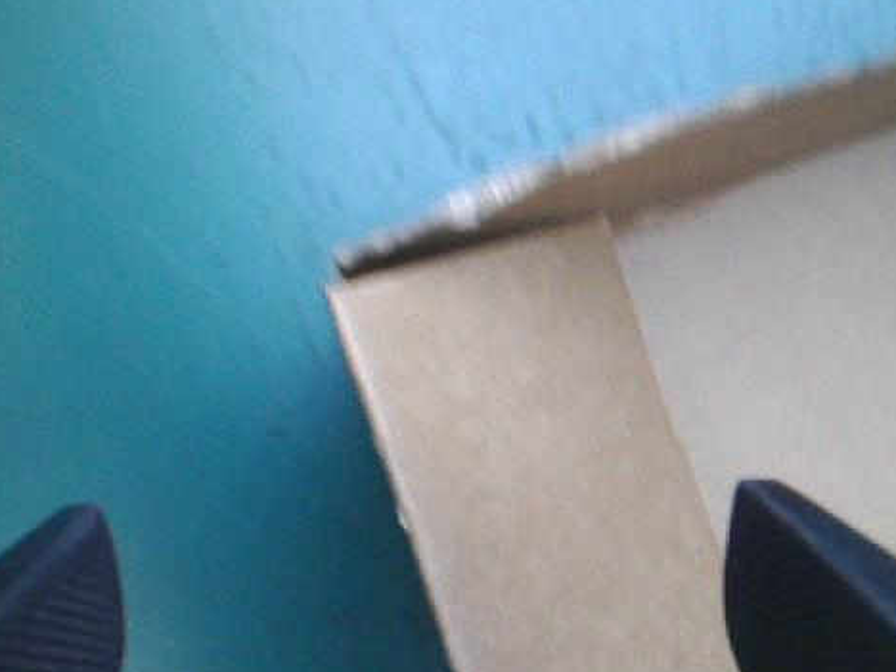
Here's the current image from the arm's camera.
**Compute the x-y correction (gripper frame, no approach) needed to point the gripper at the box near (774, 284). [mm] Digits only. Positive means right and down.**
(107, 20)

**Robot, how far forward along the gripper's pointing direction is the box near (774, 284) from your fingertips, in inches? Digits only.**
6.5

